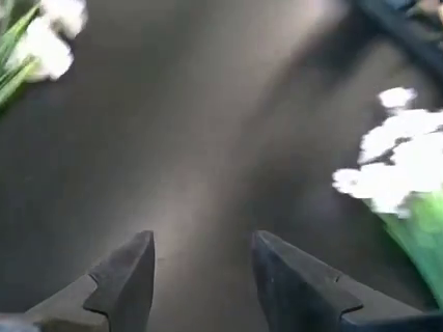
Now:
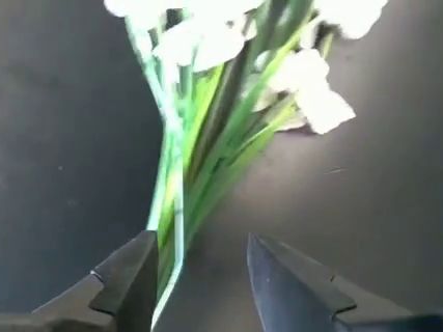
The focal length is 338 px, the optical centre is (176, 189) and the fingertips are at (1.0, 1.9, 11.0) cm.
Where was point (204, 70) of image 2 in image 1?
out of view
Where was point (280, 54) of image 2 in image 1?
[22, 21]
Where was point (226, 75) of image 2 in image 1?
out of view
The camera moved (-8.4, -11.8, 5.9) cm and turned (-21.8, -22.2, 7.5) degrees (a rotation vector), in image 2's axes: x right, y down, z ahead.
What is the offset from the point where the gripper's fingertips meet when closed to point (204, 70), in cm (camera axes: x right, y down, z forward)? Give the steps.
Match in image 1: out of view, so can't triangulate
Depth by eye ≈ 12.9 cm
Right of the camera = (x − centre x) × depth / focal length = (204 − 176) × 12.9 / 338 = 1.1 cm
Down from the camera = (y − centre y) × depth / focal length = (70 − 189) × 12.9 / 338 = -4.5 cm
Offset = (right, down, depth) − fingertips = (1.1, -4.5, 12.9) − (1.0, 1.9, 11.0) = (0.1, -6.4, 1.9) cm
Would the fingertips close on that exact spot? no
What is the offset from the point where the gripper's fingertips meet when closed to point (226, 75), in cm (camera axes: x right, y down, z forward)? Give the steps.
Match in image 1: out of view, so can't triangulate
Depth by eye ≈ 13.3 cm
Right of the camera = (x − centre x) × depth / focal length = (226 − 176) × 13.3 / 338 = 2.0 cm
Down from the camera = (y − centre y) × depth / focal length = (75 − 189) × 13.3 / 338 = -4.5 cm
Offset = (right, down, depth) − fingertips = (2.0, -4.5, 13.3) − (1.0, 1.9, 11.0) = (1.0, -6.4, 2.3) cm
Would the fingertips close on that exact spot? no
